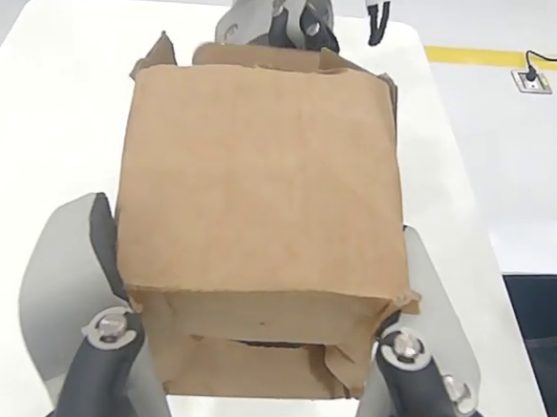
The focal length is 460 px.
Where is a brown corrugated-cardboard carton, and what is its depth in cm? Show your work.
Position in the image: (260, 191)
Opposite edges: (117, 214), (402, 222)
Apparent span = sqrt((402 - 117)**2 + (222 - 214)**2) = 285 px
True span ~ 6.7 cm
Depth = focal length * true span / apparent span = 460 * 6.7 / 285 = 10.8 cm
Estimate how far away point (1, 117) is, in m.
0.529
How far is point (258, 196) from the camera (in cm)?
10.8
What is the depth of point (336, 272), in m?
0.098
